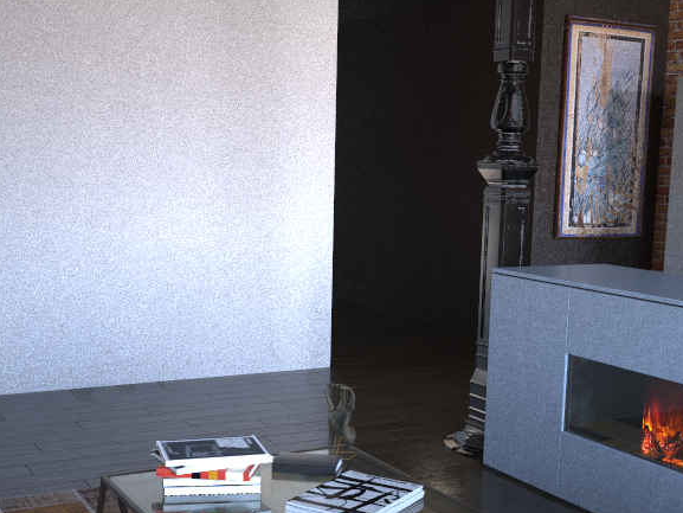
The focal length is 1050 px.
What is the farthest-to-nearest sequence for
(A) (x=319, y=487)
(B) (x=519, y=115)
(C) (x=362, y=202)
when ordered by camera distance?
(C) (x=362, y=202) > (B) (x=519, y=115) > (A) (x=319, y=487)

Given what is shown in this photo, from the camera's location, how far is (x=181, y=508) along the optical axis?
2547 mm

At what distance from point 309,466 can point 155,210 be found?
3182mm

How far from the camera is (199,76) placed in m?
5.83

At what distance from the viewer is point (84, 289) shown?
5.64 meters

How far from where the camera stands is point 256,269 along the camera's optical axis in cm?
610

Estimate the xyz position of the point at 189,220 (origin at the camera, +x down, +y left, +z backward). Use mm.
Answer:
(-193, 838, -5878)

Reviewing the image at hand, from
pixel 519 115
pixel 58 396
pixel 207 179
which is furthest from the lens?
pixel 207 179

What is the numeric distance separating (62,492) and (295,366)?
2517 millimetres

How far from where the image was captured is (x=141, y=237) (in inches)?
227

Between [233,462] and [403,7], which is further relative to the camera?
[403,7]

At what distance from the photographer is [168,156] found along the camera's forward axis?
19.0 ft

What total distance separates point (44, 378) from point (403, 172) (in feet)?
12.4

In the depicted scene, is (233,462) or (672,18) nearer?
(233,462)

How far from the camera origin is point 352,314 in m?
8.56

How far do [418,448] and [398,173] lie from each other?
13.8ft

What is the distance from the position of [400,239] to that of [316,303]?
234 centimetres

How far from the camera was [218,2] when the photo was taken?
5848 millimetres

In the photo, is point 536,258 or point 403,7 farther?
point 403,7

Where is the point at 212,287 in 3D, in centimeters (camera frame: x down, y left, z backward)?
(18, 73, -598)

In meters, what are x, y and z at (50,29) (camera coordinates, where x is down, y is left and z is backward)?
(-1.14, 1.47, -5.44)

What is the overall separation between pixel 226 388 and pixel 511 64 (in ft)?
7.90

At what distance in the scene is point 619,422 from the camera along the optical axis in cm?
364
